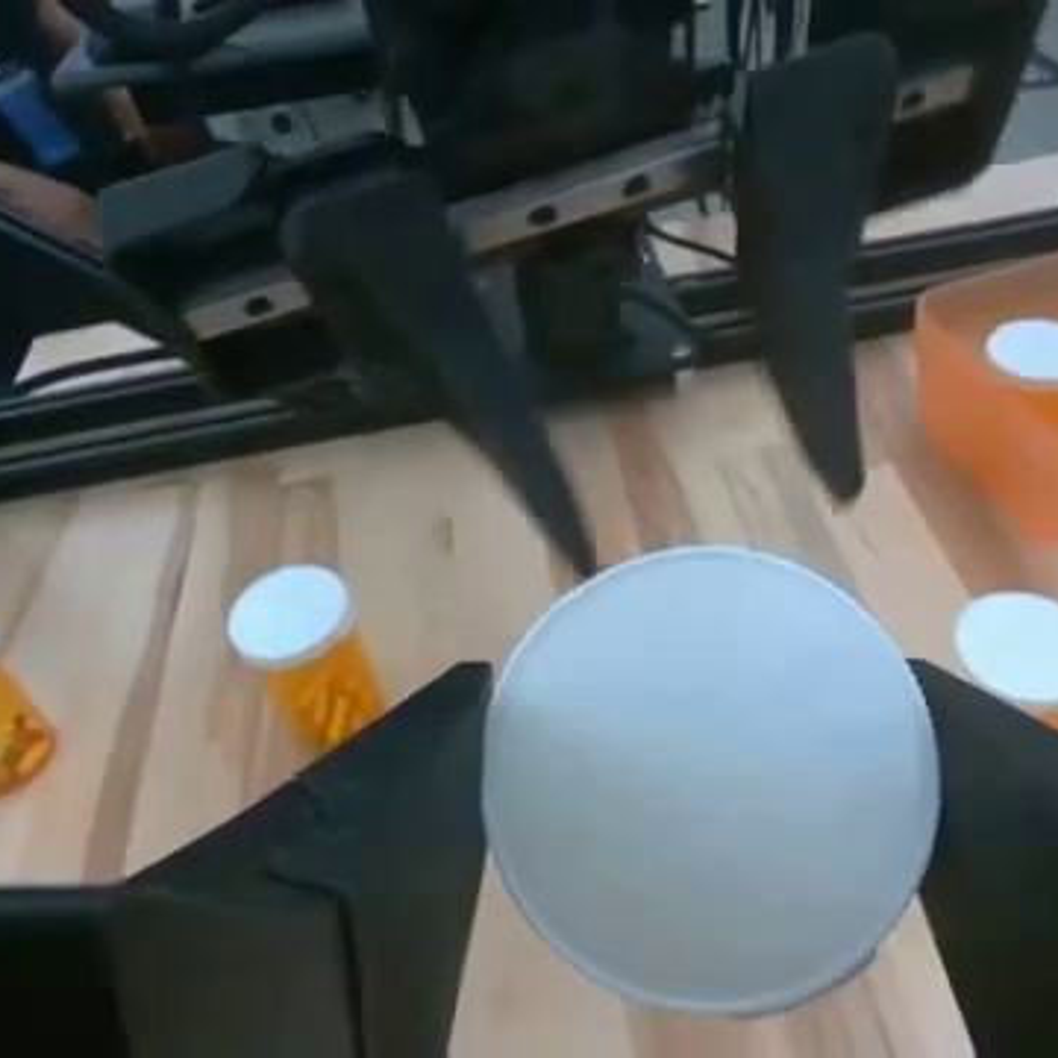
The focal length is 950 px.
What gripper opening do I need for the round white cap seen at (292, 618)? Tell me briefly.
4.4 cm, roughly.
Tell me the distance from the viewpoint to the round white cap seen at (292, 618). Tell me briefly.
About 34.9 cm from the camera.
